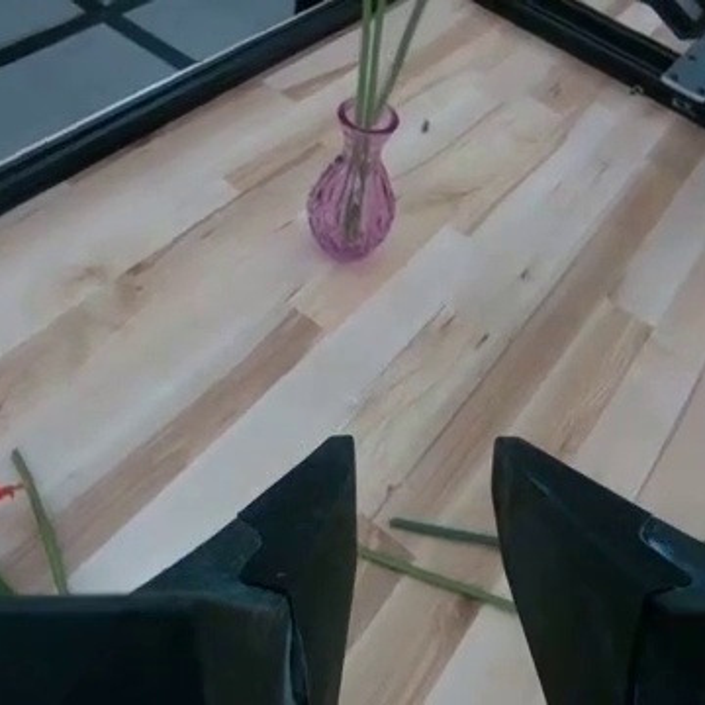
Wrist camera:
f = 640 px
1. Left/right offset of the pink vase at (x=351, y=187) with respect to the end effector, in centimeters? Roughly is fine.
left 2 centimeters
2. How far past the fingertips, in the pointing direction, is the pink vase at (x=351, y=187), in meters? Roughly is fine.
0.33 meters
